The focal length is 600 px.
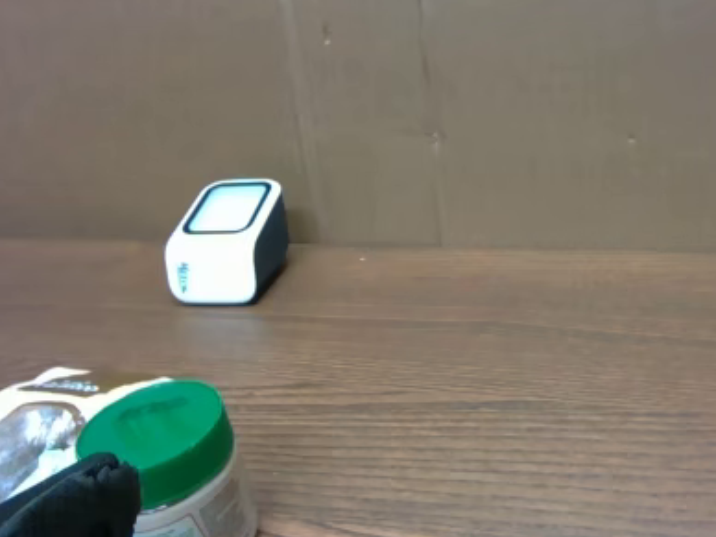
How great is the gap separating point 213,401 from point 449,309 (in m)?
0.27

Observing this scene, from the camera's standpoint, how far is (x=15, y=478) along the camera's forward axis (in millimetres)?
373

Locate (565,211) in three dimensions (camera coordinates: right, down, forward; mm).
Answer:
(212, -58, 586)

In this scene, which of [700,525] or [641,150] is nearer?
[700,525]

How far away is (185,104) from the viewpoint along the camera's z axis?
70.5 cm

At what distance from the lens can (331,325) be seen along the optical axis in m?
0.53

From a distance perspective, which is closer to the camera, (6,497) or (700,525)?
(700,525)

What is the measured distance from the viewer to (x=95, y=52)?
0.72 meters

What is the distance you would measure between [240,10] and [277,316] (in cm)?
31.7

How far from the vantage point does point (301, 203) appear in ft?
2.30

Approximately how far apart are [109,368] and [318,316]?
172 mm

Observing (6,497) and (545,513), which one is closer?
(545,513)

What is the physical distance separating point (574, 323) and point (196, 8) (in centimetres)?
49.8

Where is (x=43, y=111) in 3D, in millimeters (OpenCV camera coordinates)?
(-382, -194, 795)

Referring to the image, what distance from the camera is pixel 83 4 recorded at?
27.64 inches

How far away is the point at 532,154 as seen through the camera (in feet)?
1.89

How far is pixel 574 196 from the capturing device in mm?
576

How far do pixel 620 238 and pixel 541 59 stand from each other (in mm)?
195

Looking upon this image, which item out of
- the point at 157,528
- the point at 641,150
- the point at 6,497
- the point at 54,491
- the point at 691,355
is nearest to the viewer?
the point at 54,491

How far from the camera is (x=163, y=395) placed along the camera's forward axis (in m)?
0.31

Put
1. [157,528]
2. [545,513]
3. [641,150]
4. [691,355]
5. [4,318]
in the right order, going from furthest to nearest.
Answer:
[4,318]
[641,150]
[691,355]
[545,513]
[157,528]

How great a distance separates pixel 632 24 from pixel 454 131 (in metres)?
0.19

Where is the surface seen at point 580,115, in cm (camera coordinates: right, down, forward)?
(21.0, -14.5, 54.1)
